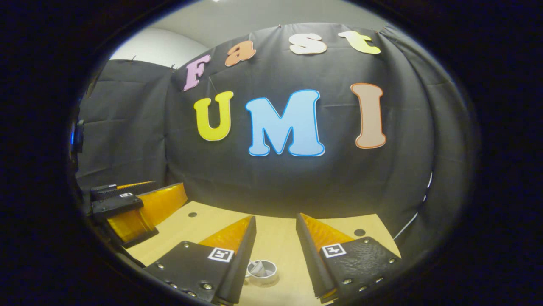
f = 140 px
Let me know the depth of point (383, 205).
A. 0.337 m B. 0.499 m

B.

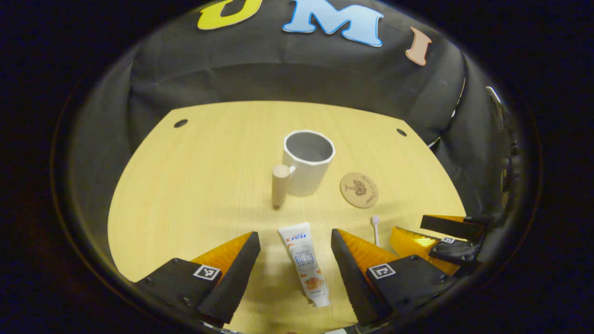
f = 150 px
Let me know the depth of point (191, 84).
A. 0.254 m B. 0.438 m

B.

